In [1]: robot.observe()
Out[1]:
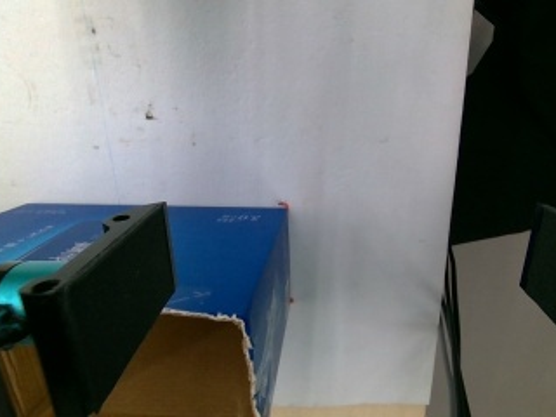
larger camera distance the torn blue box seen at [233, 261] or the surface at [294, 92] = the surface at [294, 92]
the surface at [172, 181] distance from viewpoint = 0.341m
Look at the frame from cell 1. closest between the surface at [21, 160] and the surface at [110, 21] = the surface at [110, 21]
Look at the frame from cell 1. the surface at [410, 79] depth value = 0.286m
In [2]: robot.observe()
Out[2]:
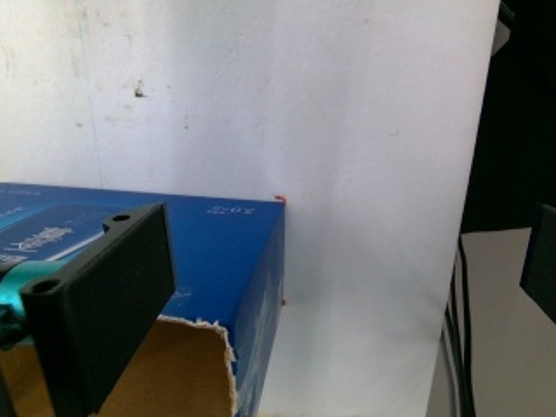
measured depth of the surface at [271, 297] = 0.259m
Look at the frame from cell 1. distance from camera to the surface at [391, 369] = 0.373m
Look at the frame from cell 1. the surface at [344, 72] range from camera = 0.292m
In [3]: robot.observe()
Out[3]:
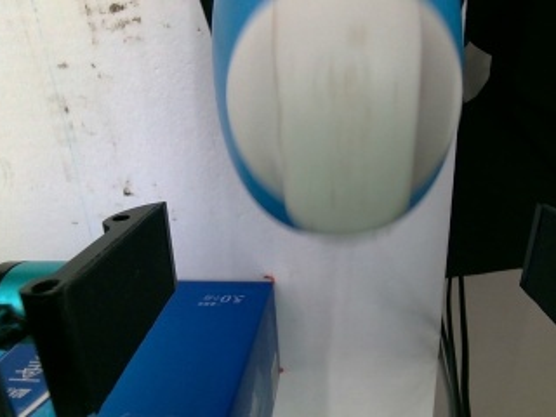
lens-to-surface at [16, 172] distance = 0.325m
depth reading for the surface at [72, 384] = 0.068m
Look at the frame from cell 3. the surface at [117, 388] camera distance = 0.221m
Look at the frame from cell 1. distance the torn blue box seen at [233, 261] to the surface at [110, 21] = 0.217m
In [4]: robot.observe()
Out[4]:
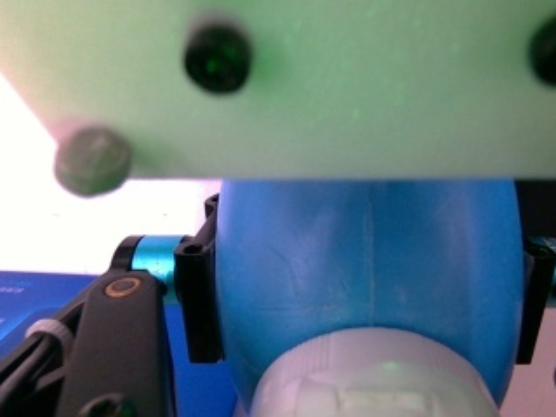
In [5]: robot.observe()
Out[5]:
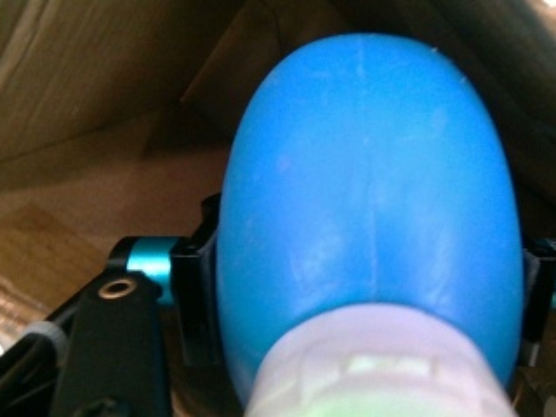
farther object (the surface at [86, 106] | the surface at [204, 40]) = the surface at [204, 40]
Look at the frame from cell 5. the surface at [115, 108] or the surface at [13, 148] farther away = the surface at [115, 108]
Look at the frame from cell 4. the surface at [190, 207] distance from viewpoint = 0.285m
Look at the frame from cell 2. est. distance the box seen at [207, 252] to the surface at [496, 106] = 0.322m
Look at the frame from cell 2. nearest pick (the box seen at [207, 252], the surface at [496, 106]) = the box seen at [207, 252]
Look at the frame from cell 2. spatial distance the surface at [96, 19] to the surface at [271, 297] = 0.236m
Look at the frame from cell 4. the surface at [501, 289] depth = 0.066m
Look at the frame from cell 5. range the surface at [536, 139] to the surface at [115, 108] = 0.124m
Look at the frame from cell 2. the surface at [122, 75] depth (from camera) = 0.295m
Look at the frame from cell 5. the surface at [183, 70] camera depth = 0.178m
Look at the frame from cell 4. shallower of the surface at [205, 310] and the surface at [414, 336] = the surface at [414, 336]
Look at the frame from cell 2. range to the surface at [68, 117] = 0.312m
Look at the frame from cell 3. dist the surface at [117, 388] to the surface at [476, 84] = 0.396m
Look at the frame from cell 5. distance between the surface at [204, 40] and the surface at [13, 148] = 0.107m
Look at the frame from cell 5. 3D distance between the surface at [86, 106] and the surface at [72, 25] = 0.035m
